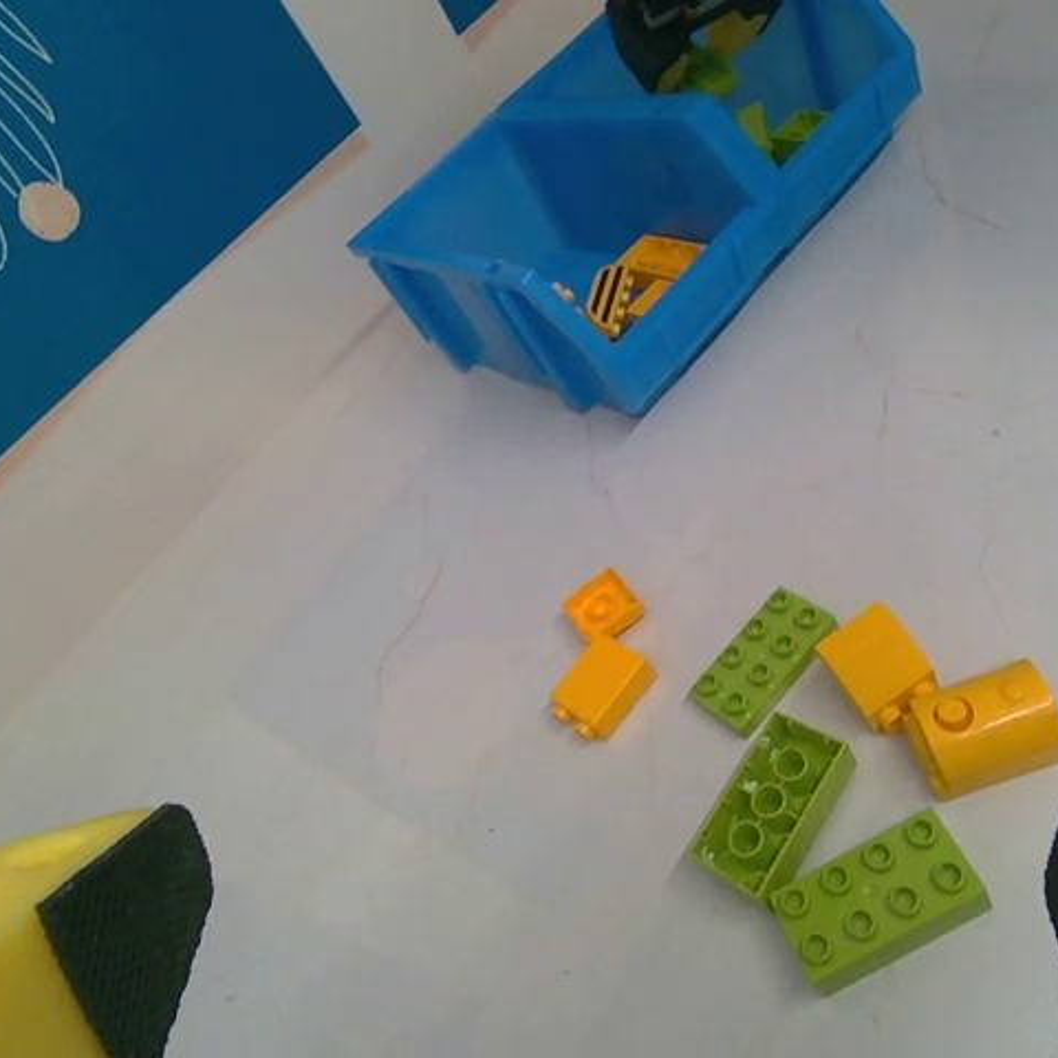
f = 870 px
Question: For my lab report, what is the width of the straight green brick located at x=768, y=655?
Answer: About 3.2 centimetres, judging by the image.

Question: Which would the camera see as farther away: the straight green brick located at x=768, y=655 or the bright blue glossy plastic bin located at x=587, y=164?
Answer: My answer is the bright blue glossy plastic bin.

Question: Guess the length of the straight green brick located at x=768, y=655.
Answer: It's 6.2 centimetres long.

